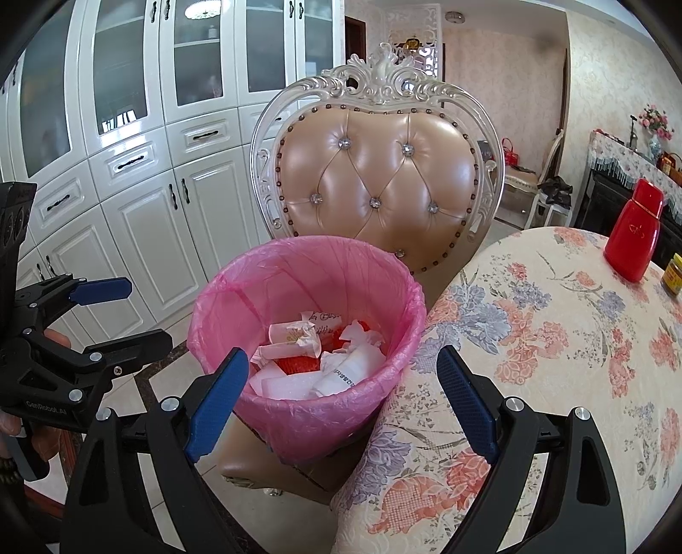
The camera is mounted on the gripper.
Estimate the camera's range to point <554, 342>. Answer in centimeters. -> About 24.2 centimeters
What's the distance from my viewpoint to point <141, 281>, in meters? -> About 1.016 meters
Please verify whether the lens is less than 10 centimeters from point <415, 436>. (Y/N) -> N
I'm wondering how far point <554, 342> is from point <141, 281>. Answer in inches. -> About 58.0 inches
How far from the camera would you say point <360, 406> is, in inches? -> About 7.2 inches
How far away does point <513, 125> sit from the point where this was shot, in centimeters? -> About 261.3 centimeters
